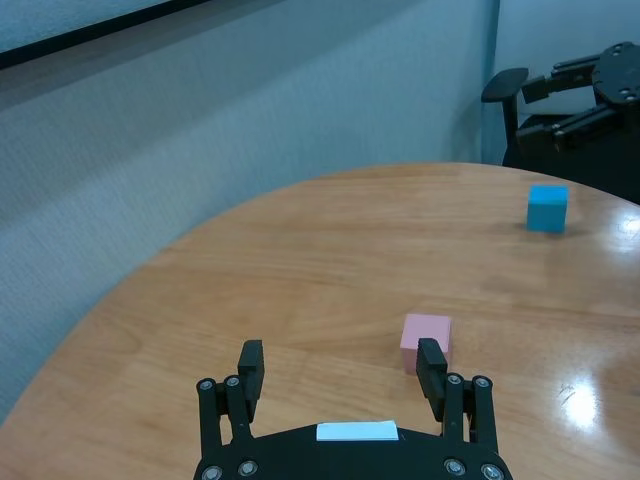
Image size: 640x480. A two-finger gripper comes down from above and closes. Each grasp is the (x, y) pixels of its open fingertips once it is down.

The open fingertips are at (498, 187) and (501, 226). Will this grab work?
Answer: No

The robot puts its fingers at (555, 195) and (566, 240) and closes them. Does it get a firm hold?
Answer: Yes

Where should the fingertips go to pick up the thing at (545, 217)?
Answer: [[514, 215], [579, 217]]

